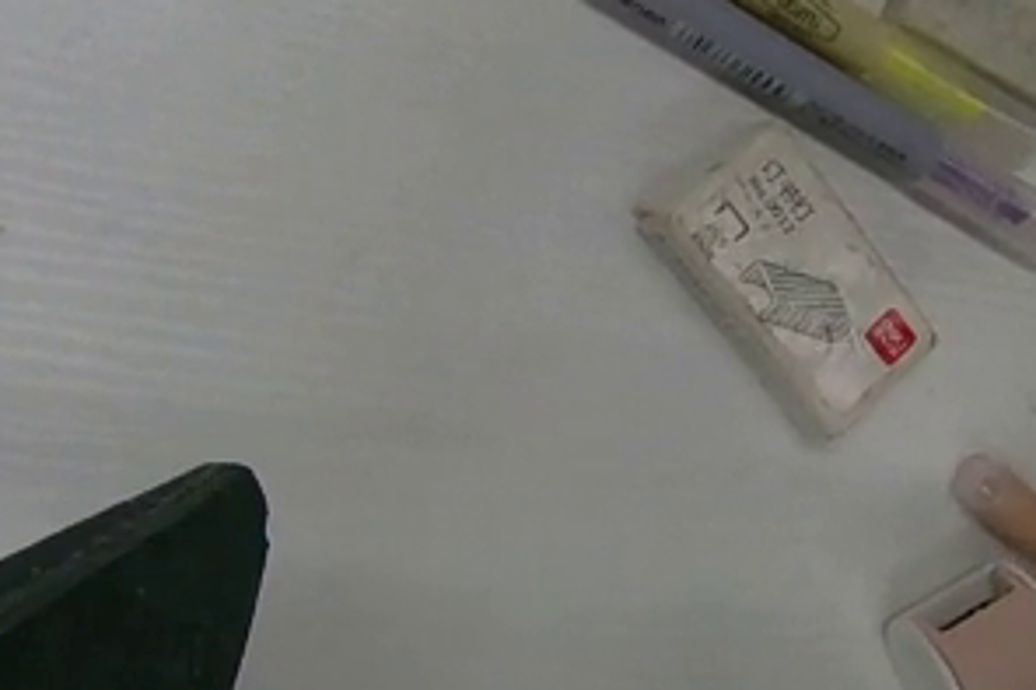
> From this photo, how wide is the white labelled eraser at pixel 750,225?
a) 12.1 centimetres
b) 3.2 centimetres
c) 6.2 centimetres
b
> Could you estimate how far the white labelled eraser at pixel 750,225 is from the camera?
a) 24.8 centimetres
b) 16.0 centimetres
a
